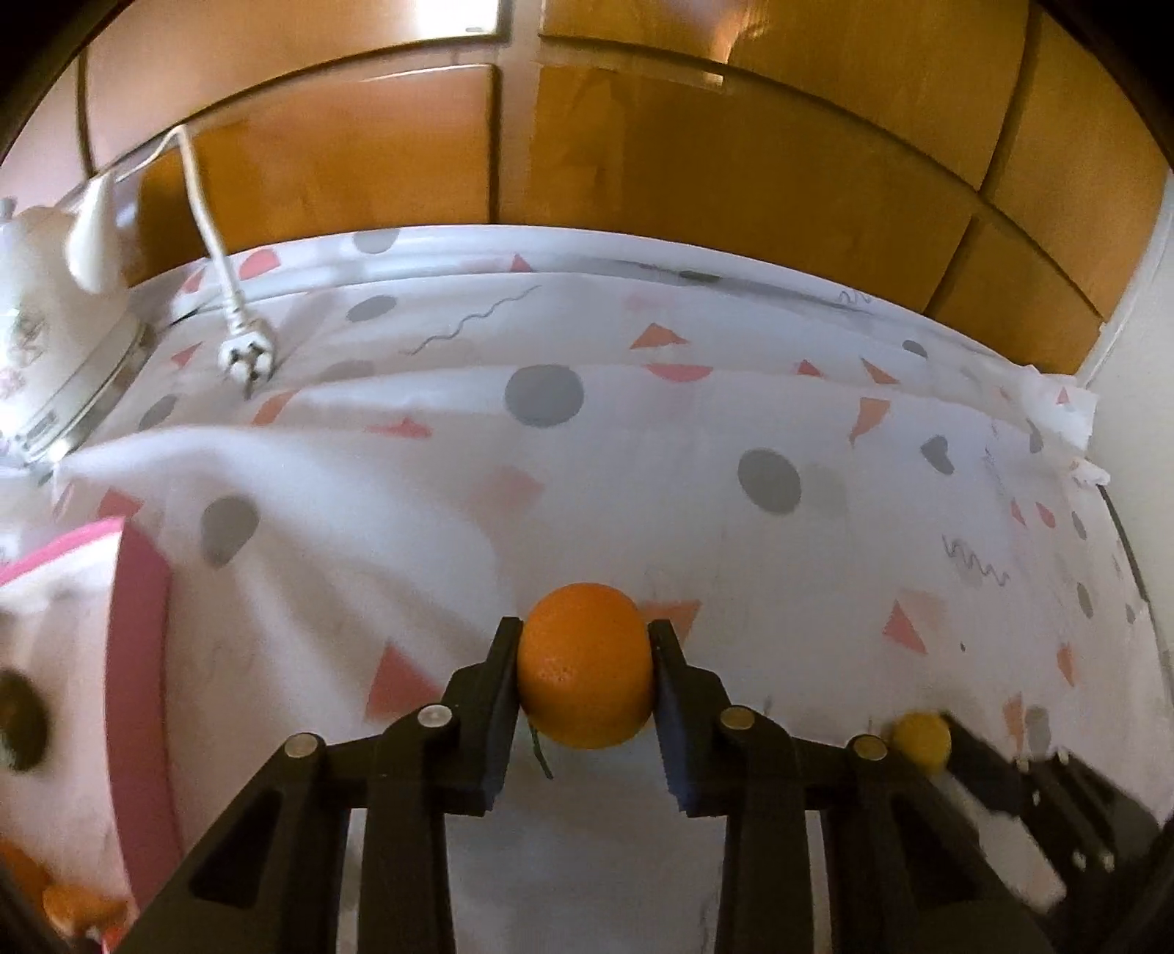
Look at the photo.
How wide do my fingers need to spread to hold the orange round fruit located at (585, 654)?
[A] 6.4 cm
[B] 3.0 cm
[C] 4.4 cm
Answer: B
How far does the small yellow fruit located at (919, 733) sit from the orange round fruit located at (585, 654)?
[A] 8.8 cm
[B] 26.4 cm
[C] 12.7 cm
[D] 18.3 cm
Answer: C
